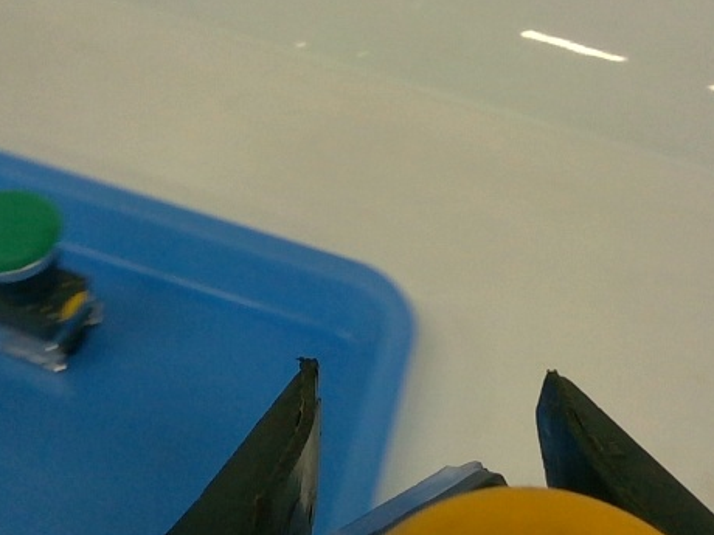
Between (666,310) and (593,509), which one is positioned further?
(666,310)

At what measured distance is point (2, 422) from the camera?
0.26 metres

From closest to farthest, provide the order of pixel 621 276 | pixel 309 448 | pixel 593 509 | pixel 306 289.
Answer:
pixel 593 509, pixel 309 448, pixel 306 289, pixel 621 276

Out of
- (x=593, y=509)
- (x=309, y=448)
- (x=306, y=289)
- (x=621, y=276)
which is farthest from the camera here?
(x=621, y=276)

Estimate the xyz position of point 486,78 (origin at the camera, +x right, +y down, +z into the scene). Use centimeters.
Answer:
(9.7, -14.2, 46.0)

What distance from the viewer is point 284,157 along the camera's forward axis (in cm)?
39.5

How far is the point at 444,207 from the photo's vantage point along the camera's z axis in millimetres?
386

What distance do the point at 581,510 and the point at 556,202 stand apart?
1.208 ft

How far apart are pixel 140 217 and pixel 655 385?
0.905ft

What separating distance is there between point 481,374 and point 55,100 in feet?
1.03

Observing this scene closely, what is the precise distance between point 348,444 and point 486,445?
73 mm

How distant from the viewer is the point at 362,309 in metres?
0.30

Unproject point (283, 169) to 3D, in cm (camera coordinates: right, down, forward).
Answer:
(-4.6, -6.1, 38.6)

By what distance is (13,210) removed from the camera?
233 mm

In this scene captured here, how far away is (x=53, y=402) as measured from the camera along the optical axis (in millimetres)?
266

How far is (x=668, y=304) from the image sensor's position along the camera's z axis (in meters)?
0.36

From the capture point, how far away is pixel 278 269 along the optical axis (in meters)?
0.30

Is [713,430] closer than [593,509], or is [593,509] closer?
[593,509]

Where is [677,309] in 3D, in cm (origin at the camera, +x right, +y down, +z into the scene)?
(18.7, 2.5, 36.1)

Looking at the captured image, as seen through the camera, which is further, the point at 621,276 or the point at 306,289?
the point at 621,276

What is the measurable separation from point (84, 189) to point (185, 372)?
4.21 inches

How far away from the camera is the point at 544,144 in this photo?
44.6 cm

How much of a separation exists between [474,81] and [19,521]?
390 mm
